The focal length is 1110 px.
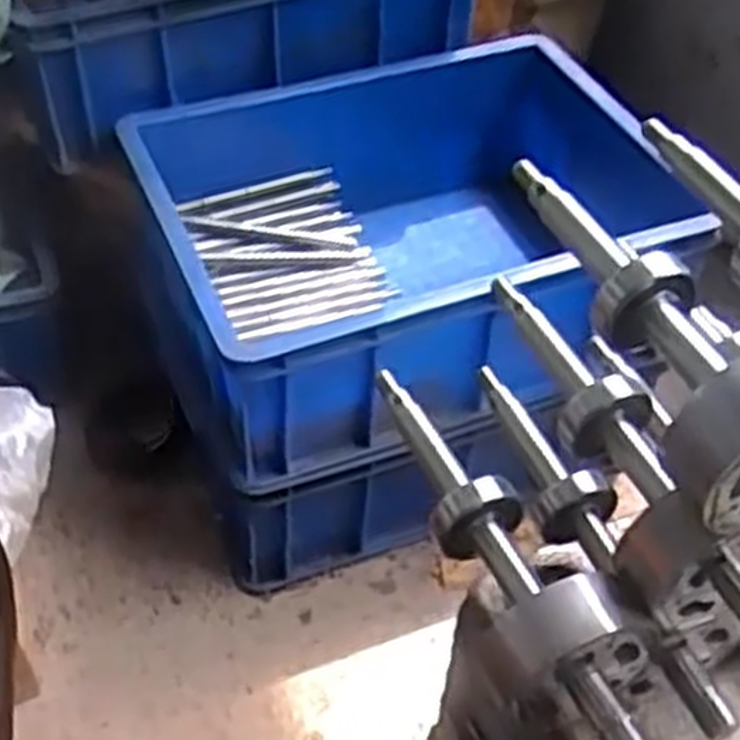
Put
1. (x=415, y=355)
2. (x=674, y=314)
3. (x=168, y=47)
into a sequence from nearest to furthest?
(x=674, y=314) < (x=415, y=355) < (x=168, y=47)

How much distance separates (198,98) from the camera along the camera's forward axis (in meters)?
0.931

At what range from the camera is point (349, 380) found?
2.555 feet

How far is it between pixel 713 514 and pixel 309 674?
625 mm

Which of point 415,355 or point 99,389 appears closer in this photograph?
point 415,355

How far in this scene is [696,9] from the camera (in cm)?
124.9

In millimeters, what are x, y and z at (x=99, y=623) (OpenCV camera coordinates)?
(-222, 208, 905)

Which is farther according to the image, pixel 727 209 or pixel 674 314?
pixel 727 209

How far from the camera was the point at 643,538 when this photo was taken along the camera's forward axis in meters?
0.318

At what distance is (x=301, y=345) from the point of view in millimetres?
727

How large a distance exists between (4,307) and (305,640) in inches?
15.07

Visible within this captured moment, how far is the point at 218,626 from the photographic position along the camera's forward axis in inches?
34.99

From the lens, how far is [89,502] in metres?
0.978

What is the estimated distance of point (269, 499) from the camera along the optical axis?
2.688 ft

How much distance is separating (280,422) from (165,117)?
0.931 feet

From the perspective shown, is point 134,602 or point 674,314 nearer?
point 674,314

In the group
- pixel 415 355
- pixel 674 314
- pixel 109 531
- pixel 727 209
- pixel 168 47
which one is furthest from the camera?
pixel 109 531

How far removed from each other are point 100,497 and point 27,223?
0.829 ft

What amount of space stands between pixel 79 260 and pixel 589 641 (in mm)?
757

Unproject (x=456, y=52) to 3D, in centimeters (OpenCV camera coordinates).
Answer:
(7.4, -27.2, 96.3)

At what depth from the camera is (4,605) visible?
41.8cm

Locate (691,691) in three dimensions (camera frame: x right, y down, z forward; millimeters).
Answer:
(103, 103, 359)

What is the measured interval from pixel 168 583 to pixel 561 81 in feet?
1.817
